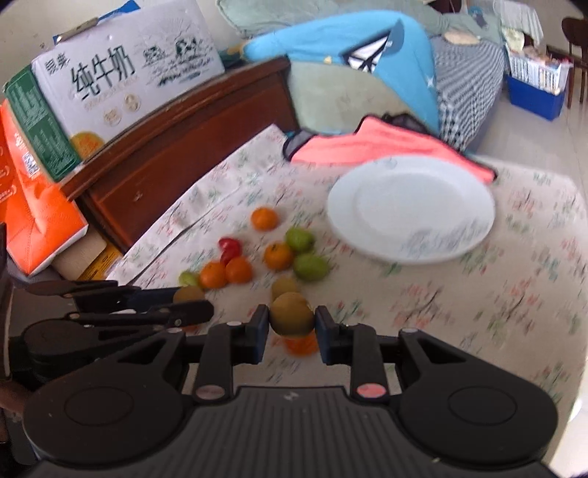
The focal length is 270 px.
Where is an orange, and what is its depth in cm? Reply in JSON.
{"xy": [278, 256], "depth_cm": 27.9}
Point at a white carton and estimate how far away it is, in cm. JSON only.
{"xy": [105, 78], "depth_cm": 28.9}
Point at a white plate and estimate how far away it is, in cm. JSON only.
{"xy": [407, 210], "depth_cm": 29.7}
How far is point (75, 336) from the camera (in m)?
0.102
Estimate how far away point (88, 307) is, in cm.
16.1
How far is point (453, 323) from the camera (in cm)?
19.4
